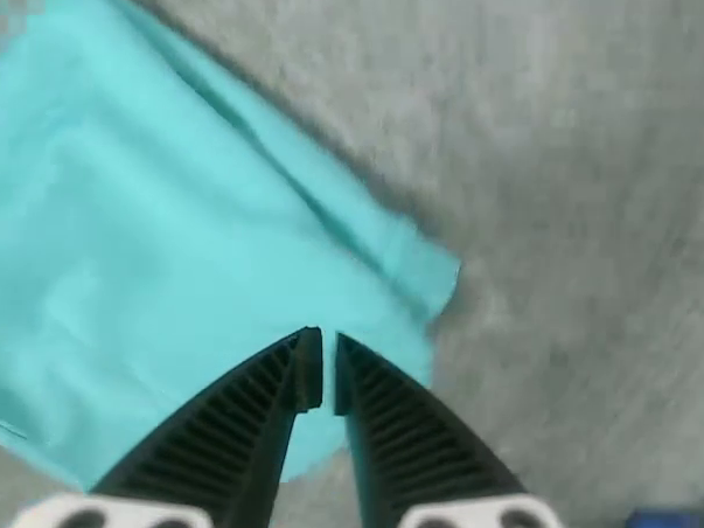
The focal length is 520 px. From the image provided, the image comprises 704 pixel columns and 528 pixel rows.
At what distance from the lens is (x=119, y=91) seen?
0.581ft

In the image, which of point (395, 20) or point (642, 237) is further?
point (642, 237)

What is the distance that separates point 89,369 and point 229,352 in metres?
0.056

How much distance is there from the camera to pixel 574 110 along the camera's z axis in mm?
188

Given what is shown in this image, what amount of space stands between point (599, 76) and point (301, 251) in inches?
4.82

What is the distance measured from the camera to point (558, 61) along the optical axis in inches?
7.24

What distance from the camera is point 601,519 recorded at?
24.0cm

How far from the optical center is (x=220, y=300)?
200mm

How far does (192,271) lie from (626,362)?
17.7 centimetres

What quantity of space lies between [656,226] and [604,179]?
2.9 centimetres

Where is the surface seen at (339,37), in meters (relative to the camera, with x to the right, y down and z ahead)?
(-0.004, -0.077, 0.179)

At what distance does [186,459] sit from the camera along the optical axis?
0.087m

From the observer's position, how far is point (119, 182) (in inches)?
7.33

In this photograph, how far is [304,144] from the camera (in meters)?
0.183

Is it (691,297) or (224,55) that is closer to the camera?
(224,55)

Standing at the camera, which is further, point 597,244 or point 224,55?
point 597,244

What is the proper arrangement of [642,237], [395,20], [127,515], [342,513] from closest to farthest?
[127,515]
[395,20]
[642,237]
[342,513]

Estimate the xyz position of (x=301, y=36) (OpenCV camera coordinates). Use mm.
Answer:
(-17, -77, 178)

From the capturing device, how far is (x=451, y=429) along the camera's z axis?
0.095 metres

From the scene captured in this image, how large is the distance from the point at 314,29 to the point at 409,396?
131mm

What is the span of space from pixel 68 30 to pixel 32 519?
158 millimetres

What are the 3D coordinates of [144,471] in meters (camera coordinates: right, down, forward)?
(-0.033, 0.032, 0.083)

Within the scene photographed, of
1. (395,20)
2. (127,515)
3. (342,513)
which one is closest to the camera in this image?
(127,515)
